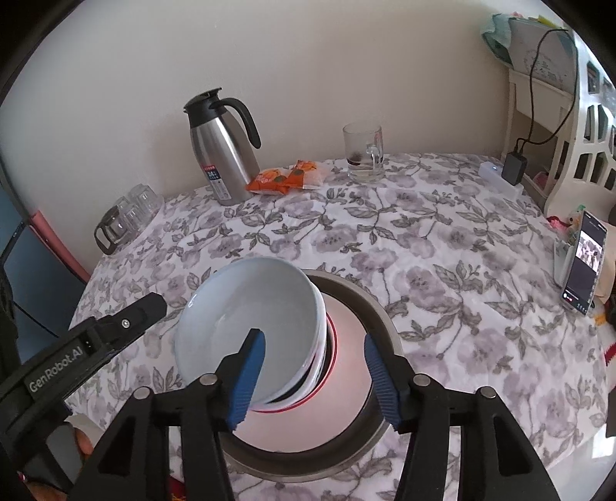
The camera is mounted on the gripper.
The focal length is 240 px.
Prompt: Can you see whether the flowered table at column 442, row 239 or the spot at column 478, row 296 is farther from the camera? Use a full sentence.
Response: Of the flowered table at column 442, row 239 and the spot at column 478, row 296, the more distant from the viewpoint is the flowered table at column 442, row 239.

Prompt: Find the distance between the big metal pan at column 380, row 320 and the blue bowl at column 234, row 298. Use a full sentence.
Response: Measured point to point, the big metal pan at column 380, row 320 and the blue bowl at column 234, row 298 are 141 mm apart.

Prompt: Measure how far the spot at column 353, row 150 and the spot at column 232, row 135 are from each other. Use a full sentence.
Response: distance from the spot at column 353, row 150 to the spot at column 232, row 135 is roughly 259 mm

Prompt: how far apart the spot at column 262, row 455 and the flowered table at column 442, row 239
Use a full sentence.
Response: A straight line from the spot at column 262, row 455 to the flowered table at column 442, row 239 would be 380 mm long.

